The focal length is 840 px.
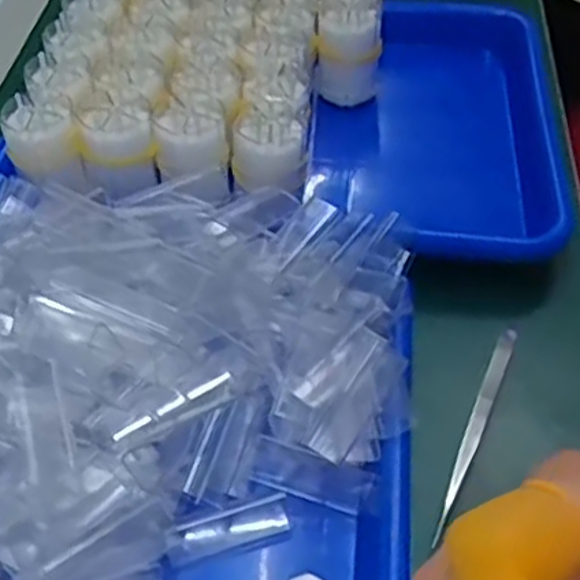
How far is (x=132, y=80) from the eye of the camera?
0.489 metres

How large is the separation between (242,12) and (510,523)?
45.6cm

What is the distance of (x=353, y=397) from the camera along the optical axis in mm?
373

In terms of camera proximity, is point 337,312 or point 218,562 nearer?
point 218,562

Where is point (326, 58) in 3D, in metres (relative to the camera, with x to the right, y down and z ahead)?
(0.024, -0.155, 0.562)

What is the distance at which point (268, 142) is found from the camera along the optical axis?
0.454m

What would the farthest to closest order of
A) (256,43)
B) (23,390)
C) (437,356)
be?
(256,43), (437,356), (23,390)

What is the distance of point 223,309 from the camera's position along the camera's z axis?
14.72 inches

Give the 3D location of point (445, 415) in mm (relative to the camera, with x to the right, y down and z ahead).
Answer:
(79, 64, 427)

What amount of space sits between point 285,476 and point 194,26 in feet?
1.001

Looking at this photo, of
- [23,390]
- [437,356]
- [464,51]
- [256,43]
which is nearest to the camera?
[23,390]

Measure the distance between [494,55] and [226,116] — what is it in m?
0.263

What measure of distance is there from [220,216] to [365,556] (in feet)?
0.565

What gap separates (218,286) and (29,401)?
0.312 feet

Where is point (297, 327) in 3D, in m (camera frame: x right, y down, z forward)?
(0.003, 0.018, 0.395)

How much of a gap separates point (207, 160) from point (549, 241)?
0.622ft

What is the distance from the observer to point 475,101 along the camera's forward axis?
0.609 metres

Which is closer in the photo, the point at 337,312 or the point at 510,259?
the point at 337,312

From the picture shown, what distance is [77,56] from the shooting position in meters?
0.509

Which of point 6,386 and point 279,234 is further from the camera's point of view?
point 279,234

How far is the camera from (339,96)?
57.9 centimetres

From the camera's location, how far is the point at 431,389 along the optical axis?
1.416 ft

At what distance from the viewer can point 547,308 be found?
0.454 m
